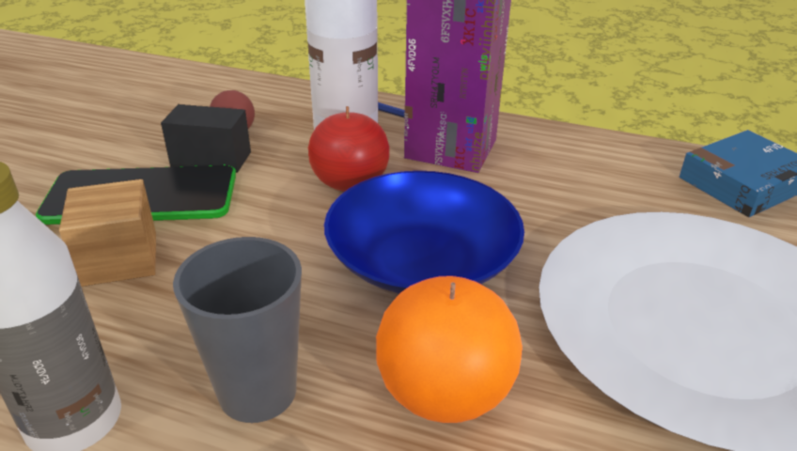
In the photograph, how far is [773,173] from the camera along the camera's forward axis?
1.856ft

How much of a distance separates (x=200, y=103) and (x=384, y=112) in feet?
0.636

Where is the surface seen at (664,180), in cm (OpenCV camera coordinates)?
(23.5, -3.9, 60.4)

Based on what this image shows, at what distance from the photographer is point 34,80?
75.8cm

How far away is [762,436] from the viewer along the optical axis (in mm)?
371

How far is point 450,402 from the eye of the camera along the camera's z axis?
35.3 cm

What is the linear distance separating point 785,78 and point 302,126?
91.27 inches

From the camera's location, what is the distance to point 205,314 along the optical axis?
0.331 metres

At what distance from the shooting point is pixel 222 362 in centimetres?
35.3

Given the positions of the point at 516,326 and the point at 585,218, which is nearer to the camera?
the point at 516,326

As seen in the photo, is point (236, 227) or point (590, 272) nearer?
point (590, 272)

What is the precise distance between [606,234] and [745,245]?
0.102 metres

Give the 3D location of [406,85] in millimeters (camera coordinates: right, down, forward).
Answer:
(7, -120, 586)

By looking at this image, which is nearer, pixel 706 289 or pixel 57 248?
pixel 57 248

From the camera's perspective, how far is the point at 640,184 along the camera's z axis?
59.8cm

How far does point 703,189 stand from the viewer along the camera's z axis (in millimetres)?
589

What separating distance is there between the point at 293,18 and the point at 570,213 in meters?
2.524
